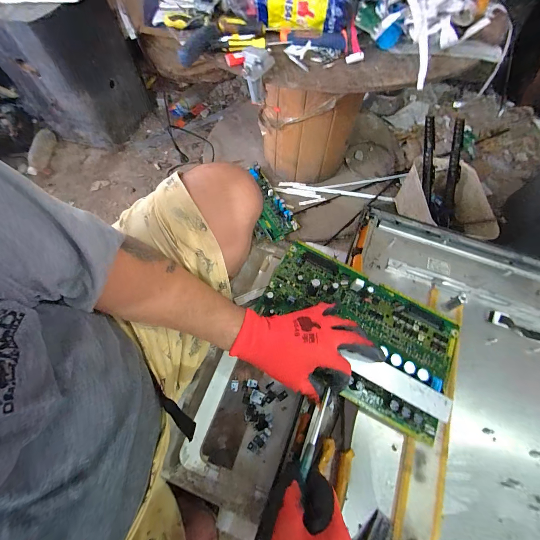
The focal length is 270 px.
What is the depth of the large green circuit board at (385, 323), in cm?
41.1
